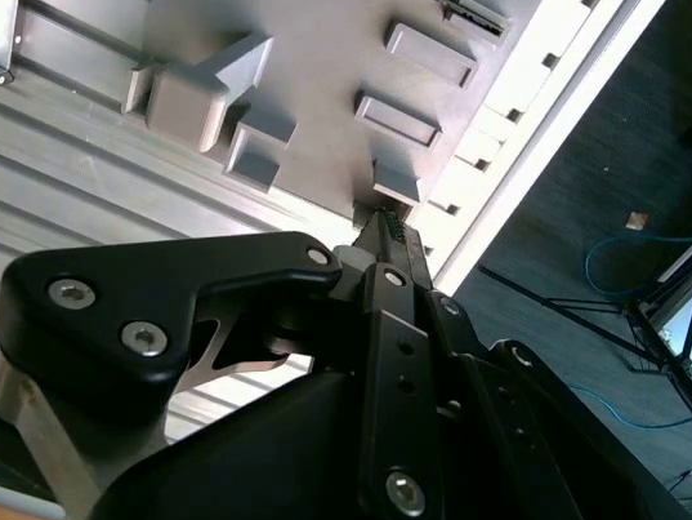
camera range to the spot at pixel x=592, y=107: 113.6 cm
nearer of the spot at pixel x=307, y=413 and the spot at pixel x=532, y=232: the spot at pixel x=307, y=413
the spot at pixel x=592, y=107 ↔ the spot at pixel x=44, y=319 distance: 126.7 cm
farther one between the spot at pixel x=175, y=267 and the spot at pixel x=44, y=319: the spot at pixel x=175, y=267
